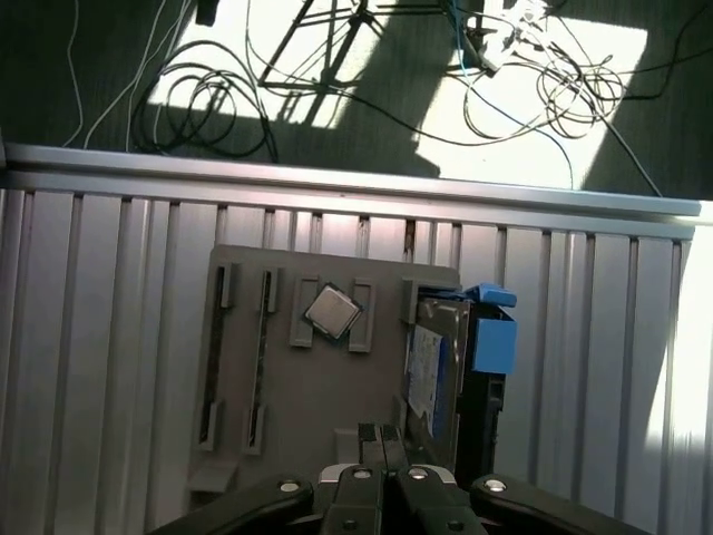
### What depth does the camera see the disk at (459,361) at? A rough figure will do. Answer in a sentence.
The disk at (459,361) sits about 22 centimeters away.

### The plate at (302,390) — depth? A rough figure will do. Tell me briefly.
About 36 centimeters.

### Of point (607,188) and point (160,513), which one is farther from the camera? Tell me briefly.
Point (607,188), I'd say.

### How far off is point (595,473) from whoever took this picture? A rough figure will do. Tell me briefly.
About 38 centimeters.

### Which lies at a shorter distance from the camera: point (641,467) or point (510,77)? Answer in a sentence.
The nearer one is point (641,467).

